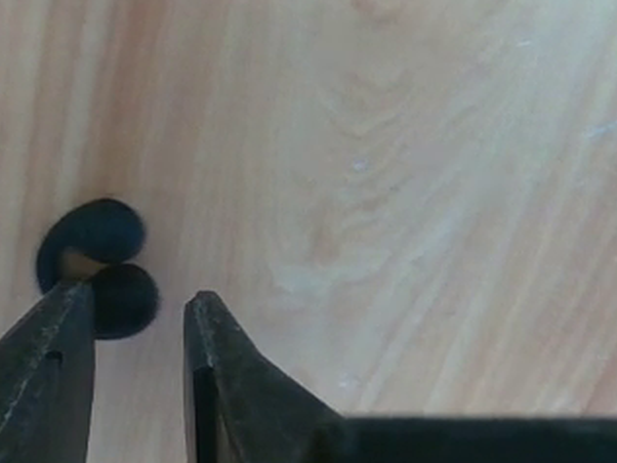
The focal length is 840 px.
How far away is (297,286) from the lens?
0.175 meters

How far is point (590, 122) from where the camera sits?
0.177 m

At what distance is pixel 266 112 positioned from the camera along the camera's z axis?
15.5cm

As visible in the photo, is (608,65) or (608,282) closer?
(608,65)

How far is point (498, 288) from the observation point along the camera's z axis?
19.1cm

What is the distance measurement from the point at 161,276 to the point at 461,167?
2.50 inches

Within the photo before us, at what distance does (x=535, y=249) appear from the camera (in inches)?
7.44

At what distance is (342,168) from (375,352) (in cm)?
4.6

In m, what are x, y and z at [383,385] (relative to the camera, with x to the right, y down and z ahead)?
(0.016, 0.035, 0.195)

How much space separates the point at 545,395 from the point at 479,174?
66mm

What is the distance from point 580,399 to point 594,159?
0.213 ft

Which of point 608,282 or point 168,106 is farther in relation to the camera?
point 608,282

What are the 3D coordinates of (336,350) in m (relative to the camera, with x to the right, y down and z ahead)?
(0.005, 0.026, 0.187)

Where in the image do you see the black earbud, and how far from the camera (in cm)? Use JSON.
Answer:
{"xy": [96, 260], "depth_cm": 15.6}

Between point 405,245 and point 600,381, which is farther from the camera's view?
point 600,381

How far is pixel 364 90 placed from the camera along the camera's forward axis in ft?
0.521

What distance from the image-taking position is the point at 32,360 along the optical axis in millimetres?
103

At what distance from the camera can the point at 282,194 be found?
0.164 m
